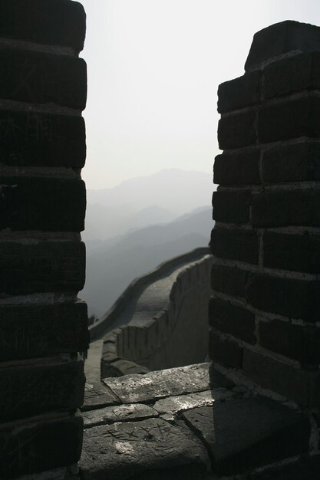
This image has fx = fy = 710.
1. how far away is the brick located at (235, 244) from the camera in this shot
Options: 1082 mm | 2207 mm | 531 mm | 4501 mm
2207 mm
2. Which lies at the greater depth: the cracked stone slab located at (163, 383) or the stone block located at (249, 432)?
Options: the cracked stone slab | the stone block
the cracked stone slab
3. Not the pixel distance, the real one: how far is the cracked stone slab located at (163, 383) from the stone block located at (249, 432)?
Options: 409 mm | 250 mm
409 mm
